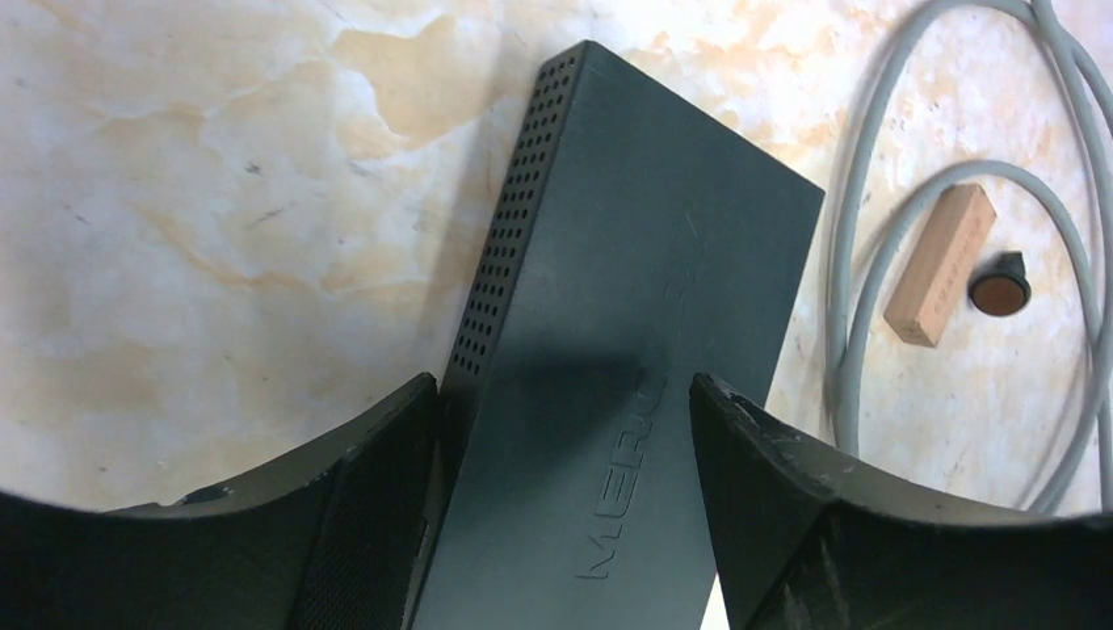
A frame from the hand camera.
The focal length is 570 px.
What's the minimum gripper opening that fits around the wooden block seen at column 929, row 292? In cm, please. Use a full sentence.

The span of the wooden block seen at column 929, row 292 from edge to edge is 2.8 cm.

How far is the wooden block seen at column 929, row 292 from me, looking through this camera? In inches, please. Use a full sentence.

The wooden block seen at column 929, row 292 lies at roughly 9.7 in from the camera.

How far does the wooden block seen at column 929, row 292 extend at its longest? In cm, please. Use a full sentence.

The object referred to as the wooden block seen at column 929, row 292 is roughly 7.9 cm long.

